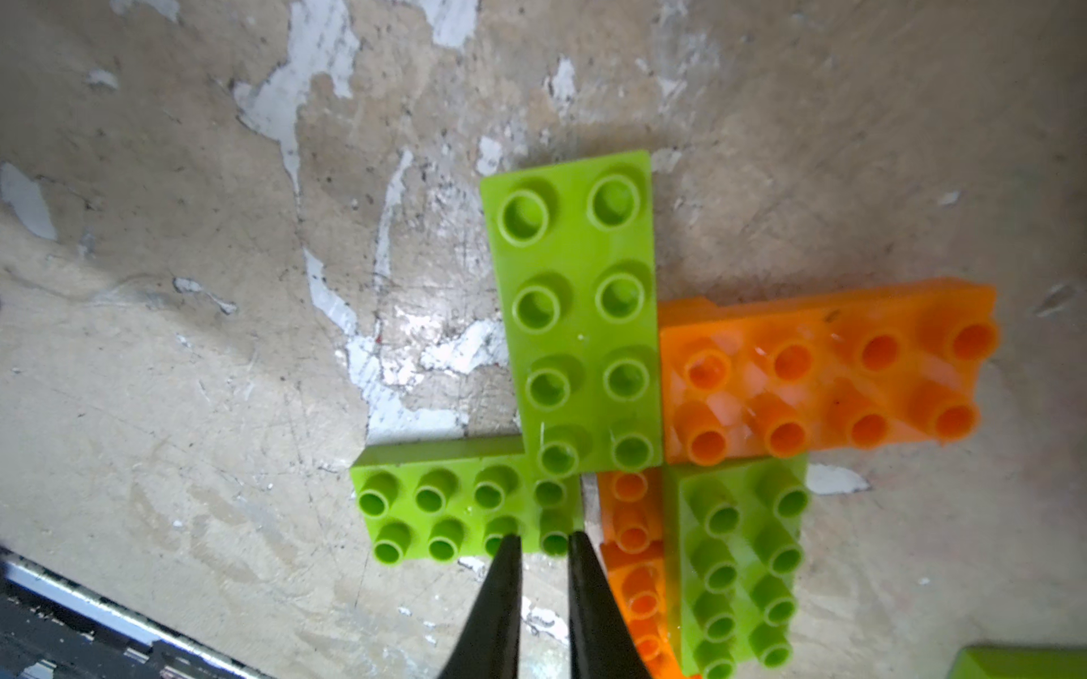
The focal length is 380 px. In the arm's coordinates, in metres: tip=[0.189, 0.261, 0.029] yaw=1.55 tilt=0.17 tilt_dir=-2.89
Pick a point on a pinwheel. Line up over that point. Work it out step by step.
Pinwheel: pixel (589, 305)
Going straight down, the gripper lands at: (544, 531)
Error right in the image ~ 0.009 m
Error up in the image ~ 0.059 m
Image right, in the arm's axes = (cos(yaw), sin(yaw)) = (cos(1.55), sin(1.55)) = (0.021, 1.000)
Image up, in the arm's axes = (-sin(yaw), cos(yaw)) = (-1.000, 0.021)
Move = error right * image right + error up * image up = 0.009 * (0.021, 1.000) + 0.059 * (-1.000, 0.021) = (-0.059, 0.010) m
Target = tip + move = (0.189, 0.261) + (-0.059, 0.010) = (0.130, 0.271) m
Length of the move = sqrt((-0.059)**2 + 0.010**2) = 0.060 m
Lined up before the move (within 0.02 m)? 0.060 >= 0.02, so no
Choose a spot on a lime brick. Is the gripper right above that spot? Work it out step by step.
Lime brick: pixel (446, 499)
Going straight down, the gripper lands at: (544, 531)
Error right in the image ~ -0.026 m
Error up in the image ~ 0.007 m
Image right, in the arm's axes = (cos(yaw), sin(yaw)) = (cos(1.55), sin(1.55)) = (0.021, 1.000)
Image up, in the arm's axes = (-sin(yaw), cos(yaw)) = (-1.000, 0.021)
Move = error right * image right + error up * image up = -0.026 * (0.021, 1.000) + 0.007 * (-1.000, 0.021) = (-0.008, -0.026) m
Target = tip + move = (0.189, 0.261) + (-0.008, -0.026) = (0.181, 0.235) m
Length of the move = sqrt((-0.008)**2 + (-0.026)**2) = 0.027 m
Lined up (within 0.02 m)? 0.027 >= 0.02, so no
